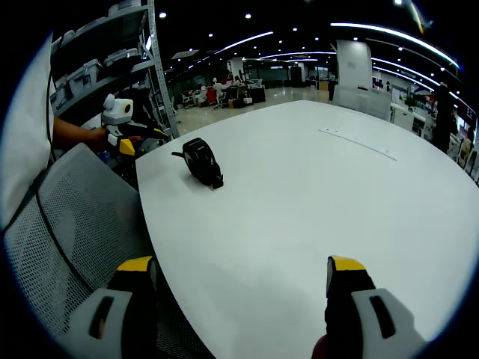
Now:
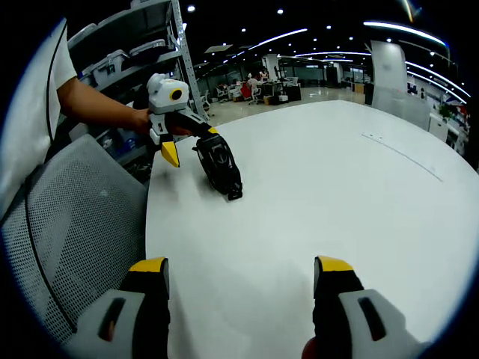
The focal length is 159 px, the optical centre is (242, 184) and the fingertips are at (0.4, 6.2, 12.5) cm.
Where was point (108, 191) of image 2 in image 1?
[107, 194]
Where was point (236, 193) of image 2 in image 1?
[219, 182]
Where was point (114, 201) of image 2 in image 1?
[114, 202]
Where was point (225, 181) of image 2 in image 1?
[209, 174]
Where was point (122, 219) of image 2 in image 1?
[124, 218]
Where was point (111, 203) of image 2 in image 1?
[111, 204]
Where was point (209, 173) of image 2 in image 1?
[195, 170]
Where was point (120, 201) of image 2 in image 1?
[120, 203]
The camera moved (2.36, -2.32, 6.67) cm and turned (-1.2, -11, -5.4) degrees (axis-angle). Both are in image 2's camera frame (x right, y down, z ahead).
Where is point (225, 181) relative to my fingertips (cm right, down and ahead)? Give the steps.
Same point in image 1: (209, 174)
Lens distortion: small
Corrected for the turn = (209, 174) rotated by (1.2, 11, 5.4) degrees = (241, 169)
Parallax in x = 241 − 225 = 16 px
Pixels from centre = 241 − 242 = -1 px
Depth = (focal length × move right − pixels from centre × move ahead) ÷ parallax = (159 × 2.36 − (-1) × 6.67) ÷ 16 = (375.24 − (-6.67)) ÷ 16 = 381.91 ÷ 16 = 23.9 cm
Right of the camera = (x − centre x) × depth ÷ focal length = (225 − 242) × 23.9 ÷ 159 = -2.6 cm
Down from the camera = (y − centre y) × depth ÷ focal length = (181 − 184) × 23.9 ÷ 159 = -0.5 cm
Offset = (right, down, depth) − fingertips = (-2.6, -0.5, 23.9) − (0.4, 6.2, 12.5) = (-3.0, -6.7, 11.4) cm
Is that point where the fingertips would close? no
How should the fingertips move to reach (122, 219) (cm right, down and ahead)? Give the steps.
Same point in image 1: (124, 218)
Lens distortion: large, but it mostly cancels out here
Corrected for the turn = (124, 218) rotated by (1.2, 11, 5.4) degrees = (164, 202)
Parallax in x = 164 − 122 = 42 px
Pixels from centre = 164 − 242 = -78 px
Depth = (focal length × move right − pixels from centre × move ahead) ÷ parallax = (159 × 2.36 − (-78) × 6.67) ÷ 42 = (375.24 − (-520.26)) ÷ 42 = 895.5 ÷ 42 = 21.3 cm
Right of the camera ≈ -20.8 cm
Down from the camera ≈ 6.0 cm
Offset = (right, down, depth) − fingertips = (-20.8, 6.0, 21.3) − (0.4, 6.2, 12.5) = (-21.2, -0.2, 8.8) cm
Is that point where the fingertips would close? no
